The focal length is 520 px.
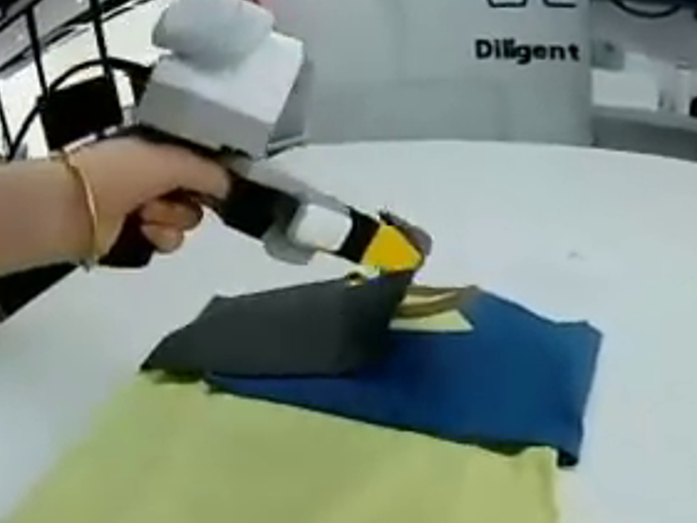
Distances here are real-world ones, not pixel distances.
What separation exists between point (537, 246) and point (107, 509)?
0.489 meters

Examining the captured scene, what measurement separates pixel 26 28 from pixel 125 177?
5.553 metres

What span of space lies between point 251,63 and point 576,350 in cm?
29.0

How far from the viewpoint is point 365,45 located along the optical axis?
2.544 metres

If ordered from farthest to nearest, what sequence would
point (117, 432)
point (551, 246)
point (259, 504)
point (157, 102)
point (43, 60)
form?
point (43, 60) > point (551, 246) > point (117, 432) > point (259, 504) > point (157, 102)

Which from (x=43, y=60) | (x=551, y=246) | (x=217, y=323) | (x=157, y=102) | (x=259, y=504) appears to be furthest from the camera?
(x=43, y=60)

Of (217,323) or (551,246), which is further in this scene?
(551,246)

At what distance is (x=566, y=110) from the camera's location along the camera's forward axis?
244.4cm

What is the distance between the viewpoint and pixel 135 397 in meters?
0.400

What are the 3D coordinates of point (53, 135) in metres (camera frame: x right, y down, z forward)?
(-1.622, -0.798, 2.546)

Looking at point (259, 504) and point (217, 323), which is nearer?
point (259, 504)

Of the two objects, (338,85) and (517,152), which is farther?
(338,85)

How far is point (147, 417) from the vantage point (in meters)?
0.371

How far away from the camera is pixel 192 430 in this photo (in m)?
0.350

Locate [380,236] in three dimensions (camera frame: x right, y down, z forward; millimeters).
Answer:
(18, -14, 294)

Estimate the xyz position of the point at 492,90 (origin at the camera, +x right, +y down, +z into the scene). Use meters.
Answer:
(0.329, -0.423, 1.176)

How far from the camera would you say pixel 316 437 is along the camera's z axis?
0.324 meters

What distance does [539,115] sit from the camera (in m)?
2.518

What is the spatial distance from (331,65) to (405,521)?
8.704ft

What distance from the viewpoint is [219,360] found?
0.419 metres

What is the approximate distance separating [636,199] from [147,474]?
71.6cm

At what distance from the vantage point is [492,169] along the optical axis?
34.48 inches

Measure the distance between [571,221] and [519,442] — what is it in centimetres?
40.9
